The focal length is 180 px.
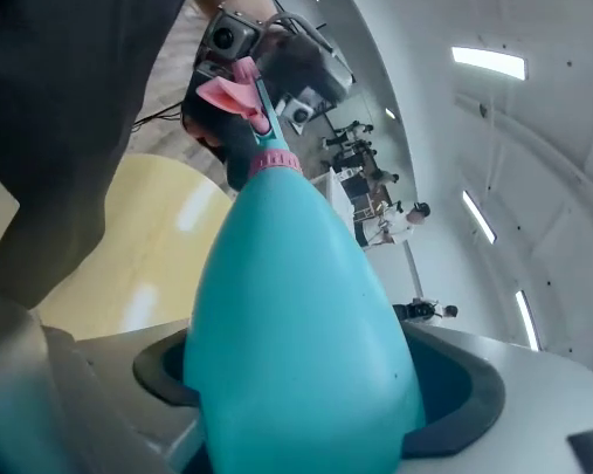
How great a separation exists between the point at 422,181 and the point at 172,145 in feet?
19.600

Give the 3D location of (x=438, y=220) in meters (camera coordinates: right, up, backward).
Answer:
(4.426, 0.480, -4.589)

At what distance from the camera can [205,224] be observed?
0.556 meters

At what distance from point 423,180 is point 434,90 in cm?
262.1

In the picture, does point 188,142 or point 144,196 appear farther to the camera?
point 188,142

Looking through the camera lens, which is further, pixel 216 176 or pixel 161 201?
pixel 216 176

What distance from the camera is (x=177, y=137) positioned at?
1.319 m

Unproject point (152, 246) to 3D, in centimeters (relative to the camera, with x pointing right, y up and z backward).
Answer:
(-38.1, -2.8, -40.3)

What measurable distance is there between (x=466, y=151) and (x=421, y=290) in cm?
381.8

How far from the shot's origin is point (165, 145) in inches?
47.97

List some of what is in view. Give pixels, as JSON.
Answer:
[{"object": "teal spray bottle", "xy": [301, 330]}]

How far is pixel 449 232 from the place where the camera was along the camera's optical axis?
4.196m

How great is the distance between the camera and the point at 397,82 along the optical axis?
2.720 metres

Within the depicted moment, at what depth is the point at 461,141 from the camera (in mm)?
3001

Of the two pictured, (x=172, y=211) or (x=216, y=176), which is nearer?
(x=172, y=211)

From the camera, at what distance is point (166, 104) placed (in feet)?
4.074

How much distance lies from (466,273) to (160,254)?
568.2 cm

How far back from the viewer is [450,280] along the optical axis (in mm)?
3622
